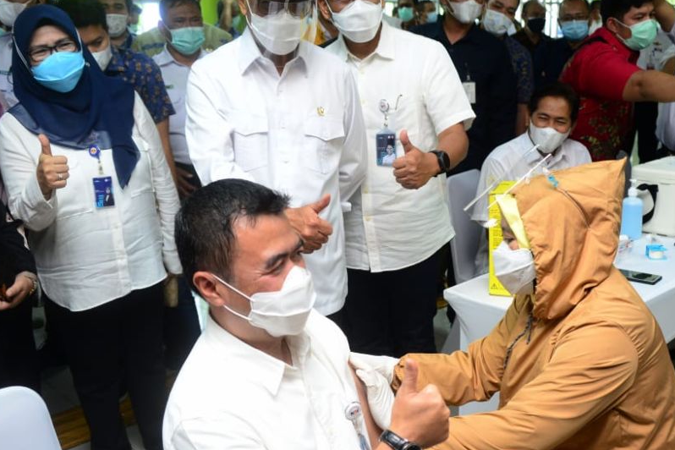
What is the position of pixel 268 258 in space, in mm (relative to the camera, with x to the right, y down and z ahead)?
(-127, 62, 1398)

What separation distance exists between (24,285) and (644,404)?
1.80 m

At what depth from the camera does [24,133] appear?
2.37m

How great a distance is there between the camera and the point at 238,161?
2319mm

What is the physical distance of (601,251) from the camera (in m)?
1.51

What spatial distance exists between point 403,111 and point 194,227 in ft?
4.59

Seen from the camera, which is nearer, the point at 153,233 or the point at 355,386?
the point at 355,386

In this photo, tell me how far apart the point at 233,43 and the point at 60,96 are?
56cm

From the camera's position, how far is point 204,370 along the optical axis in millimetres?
1336

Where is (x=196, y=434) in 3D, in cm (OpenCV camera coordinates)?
(-23, 34, 121)

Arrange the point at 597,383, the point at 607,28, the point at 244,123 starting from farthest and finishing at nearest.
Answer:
the point at 607,28 > the point at 244,123 > the point at 597,383

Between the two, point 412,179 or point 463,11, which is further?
point 463,11

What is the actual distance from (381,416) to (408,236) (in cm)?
116

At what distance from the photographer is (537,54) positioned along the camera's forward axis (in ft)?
18.4

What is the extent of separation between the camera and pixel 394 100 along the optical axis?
2648 millimetres

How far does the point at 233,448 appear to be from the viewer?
1.20m

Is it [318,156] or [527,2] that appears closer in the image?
[318,156]

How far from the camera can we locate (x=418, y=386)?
5.47 feet

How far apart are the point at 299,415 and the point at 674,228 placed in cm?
213

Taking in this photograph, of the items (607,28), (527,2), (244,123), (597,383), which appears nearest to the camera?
(597,383)

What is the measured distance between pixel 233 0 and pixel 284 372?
4882 millimetres

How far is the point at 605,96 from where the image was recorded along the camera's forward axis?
3338 millimetres

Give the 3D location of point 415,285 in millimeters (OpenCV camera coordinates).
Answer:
(294, 227, 2768)
